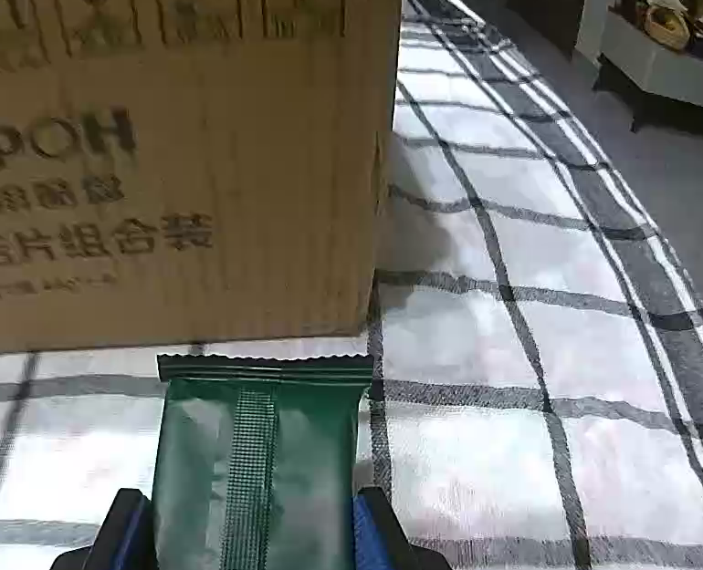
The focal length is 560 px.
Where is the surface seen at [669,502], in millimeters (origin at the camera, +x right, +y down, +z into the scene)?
(101, 61, 144)

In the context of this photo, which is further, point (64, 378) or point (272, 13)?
point (64, 378)

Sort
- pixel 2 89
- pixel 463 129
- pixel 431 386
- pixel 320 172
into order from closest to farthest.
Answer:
pixel 2 89 < pixel 320 172 < pixel 431 386 < pixel 463 129

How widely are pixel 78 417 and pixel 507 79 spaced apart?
31.3 centimetres

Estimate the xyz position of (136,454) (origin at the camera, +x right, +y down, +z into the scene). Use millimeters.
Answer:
(-59, 47, 144)

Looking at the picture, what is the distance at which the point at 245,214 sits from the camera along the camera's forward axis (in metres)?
0.14

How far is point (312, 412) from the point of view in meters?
0.12

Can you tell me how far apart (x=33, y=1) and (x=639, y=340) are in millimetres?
208

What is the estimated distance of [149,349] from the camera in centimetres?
17.0

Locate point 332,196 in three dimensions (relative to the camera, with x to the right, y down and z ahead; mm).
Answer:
(-4, -22, 137)

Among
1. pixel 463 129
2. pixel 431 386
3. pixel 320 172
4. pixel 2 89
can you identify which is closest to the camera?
pixel 2 89

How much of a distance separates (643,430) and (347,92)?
136 millimetres

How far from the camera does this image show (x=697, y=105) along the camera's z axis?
173.3 centimetres

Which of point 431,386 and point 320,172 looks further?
point 431,386

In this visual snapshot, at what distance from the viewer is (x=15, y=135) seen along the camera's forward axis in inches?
4.22

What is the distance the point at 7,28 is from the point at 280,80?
0.06 meters

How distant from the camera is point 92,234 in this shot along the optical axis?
0.436ft

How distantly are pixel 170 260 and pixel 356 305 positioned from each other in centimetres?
5.7

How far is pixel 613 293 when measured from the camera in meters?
0.20

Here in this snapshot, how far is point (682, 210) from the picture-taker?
1501mm

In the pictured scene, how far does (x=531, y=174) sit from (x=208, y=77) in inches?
7.41

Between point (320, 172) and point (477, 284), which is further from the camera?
point (477, 284)

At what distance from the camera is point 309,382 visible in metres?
0.12
